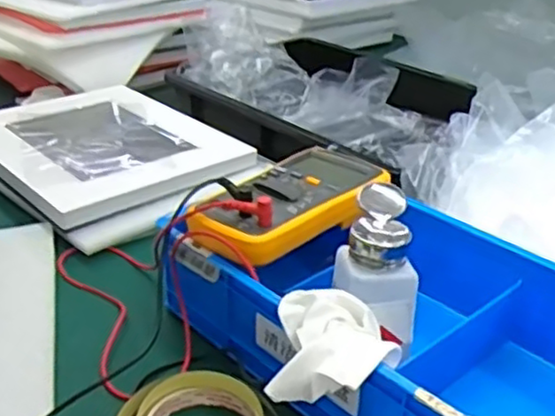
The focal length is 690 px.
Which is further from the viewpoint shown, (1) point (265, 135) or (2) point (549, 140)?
(1) point (265, 135)

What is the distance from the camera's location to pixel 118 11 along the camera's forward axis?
106.6 centimetres

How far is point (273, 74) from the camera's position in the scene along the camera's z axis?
96.6cm

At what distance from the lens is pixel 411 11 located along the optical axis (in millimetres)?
1383

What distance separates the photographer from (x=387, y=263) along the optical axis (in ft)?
1.543

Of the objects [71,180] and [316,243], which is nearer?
[316,243]

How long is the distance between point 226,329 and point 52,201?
242mm

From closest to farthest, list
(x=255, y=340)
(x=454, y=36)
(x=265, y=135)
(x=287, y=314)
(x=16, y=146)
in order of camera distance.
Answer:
(x=287, y=314), (x=255, y=340), (x=16, y=146), (x=265, y=135), (x=454, y=36)

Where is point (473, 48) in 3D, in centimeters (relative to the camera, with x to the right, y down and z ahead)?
(34.1, -27.9, 121.7)

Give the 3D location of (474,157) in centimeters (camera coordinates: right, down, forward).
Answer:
(20.5, -5.2, 72.5)

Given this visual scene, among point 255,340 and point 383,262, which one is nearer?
point 383,262

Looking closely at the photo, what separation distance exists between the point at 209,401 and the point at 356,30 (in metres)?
0.957

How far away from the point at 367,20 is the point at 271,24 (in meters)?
0.253

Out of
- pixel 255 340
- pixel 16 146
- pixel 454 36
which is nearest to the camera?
pixel 255 340

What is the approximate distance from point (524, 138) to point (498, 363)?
0.300m

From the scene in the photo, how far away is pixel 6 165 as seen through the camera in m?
0.742

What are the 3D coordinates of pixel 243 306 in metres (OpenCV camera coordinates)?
(-0.025, 0.073, 0.510)

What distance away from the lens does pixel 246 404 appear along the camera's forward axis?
0.494 m

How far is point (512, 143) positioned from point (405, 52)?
0.600 metres

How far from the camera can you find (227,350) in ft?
1.784

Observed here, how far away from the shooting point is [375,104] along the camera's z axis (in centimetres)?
88.5

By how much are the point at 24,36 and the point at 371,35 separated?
649mm

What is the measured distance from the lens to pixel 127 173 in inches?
29.83
